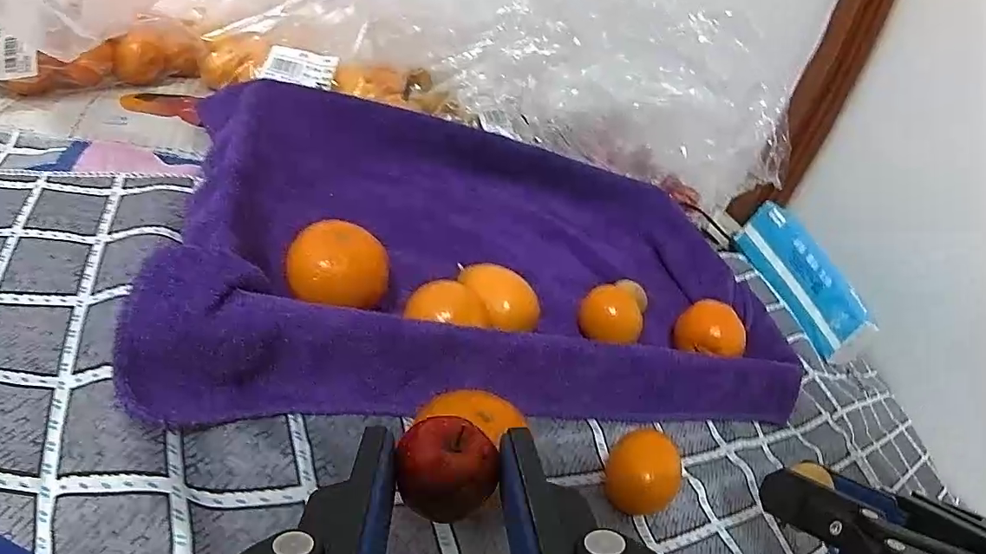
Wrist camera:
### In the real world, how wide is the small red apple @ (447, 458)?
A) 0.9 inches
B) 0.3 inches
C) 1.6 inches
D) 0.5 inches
A) 0.9 inches

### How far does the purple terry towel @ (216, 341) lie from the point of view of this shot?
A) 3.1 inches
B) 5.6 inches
B) 5.6 inches

